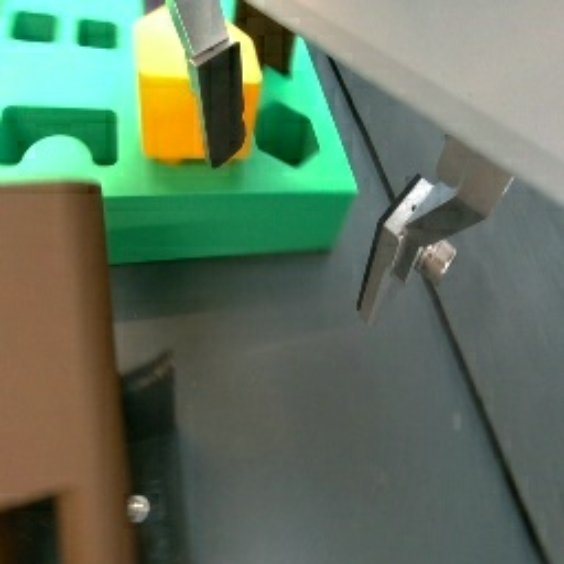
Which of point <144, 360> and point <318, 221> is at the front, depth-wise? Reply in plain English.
Point <144, 360> is closer.
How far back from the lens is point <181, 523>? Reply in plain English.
Point <181, 523> sits about 170 mm away.
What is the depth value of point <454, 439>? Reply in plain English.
233 mm from the camera.
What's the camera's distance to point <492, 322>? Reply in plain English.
I'd say 248 mm.
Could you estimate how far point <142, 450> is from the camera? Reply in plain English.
Maybe 179 mm.
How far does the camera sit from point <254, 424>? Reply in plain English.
Looks like 206 mm.
